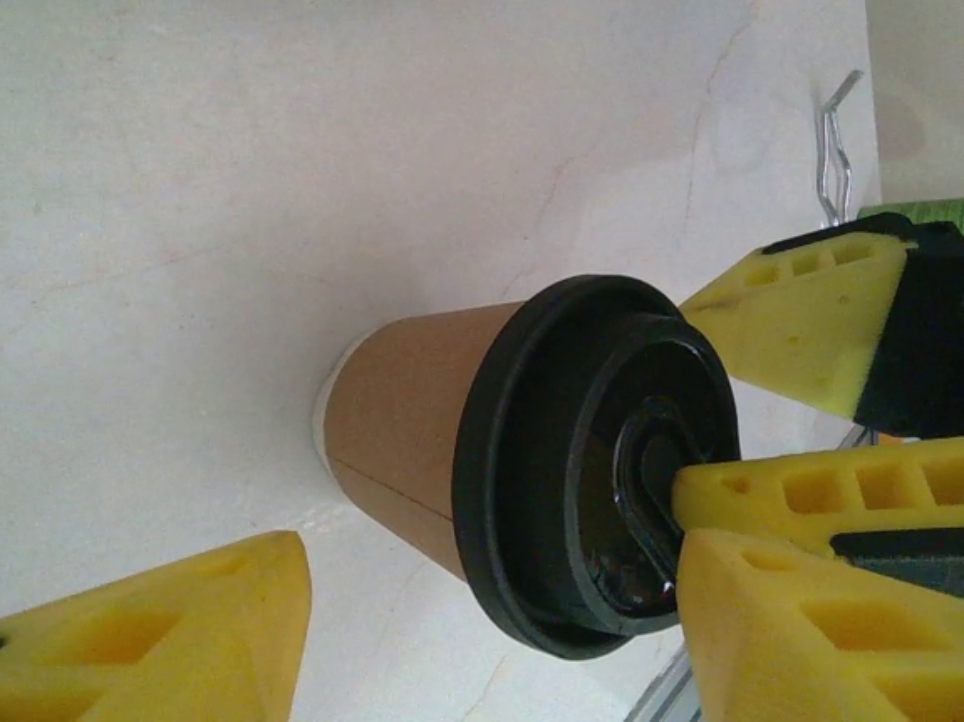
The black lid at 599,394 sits 5 in from the camera.
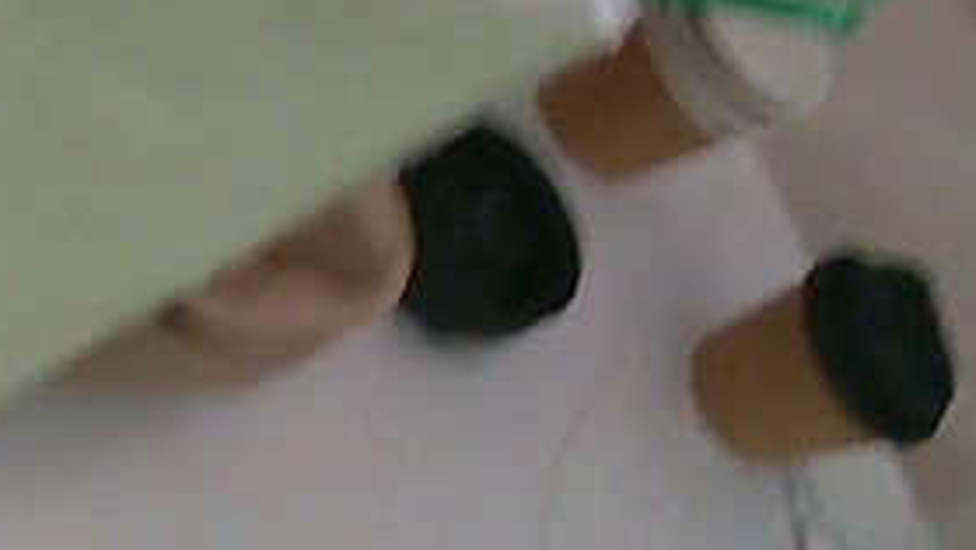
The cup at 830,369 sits 22 in from the camera.
